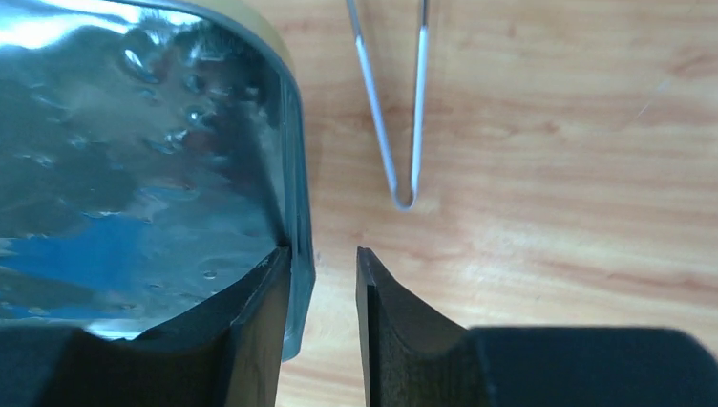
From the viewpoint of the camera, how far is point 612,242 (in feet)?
1.103

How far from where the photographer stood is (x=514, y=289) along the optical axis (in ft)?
1.149

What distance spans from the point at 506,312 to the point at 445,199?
10.9 centimetres

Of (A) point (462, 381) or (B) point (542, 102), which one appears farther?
(B) point (542, 102)

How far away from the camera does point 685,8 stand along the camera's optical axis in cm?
31.9

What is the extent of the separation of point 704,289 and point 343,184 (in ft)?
0.970

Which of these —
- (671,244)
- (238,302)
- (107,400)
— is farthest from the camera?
(671,244)

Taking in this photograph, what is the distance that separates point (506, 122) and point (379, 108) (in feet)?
0.347

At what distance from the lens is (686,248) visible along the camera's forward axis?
32.8 cm

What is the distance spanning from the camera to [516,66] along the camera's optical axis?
13.37 inches

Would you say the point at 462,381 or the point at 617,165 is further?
the point at 617,165

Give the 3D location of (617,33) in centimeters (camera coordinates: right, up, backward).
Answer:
(20.0, 13.2, -32.7)

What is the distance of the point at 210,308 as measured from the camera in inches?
3.47

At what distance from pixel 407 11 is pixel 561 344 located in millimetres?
362

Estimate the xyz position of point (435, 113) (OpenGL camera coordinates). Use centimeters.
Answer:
(6.5, 7.7, -35.2)

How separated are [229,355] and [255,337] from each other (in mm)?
21

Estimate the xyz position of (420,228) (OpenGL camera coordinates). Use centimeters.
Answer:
(5.3, -2.2, -35.9)

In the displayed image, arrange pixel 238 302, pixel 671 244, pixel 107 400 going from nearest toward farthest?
1. pixel 107 400
2. pixel 238 302
3. pixel 671 244

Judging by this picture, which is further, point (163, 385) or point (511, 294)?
point (511, 294)

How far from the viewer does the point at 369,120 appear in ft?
1.184

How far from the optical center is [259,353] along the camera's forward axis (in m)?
0.098

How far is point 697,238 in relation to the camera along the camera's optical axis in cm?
32.7

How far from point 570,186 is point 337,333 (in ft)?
0.772
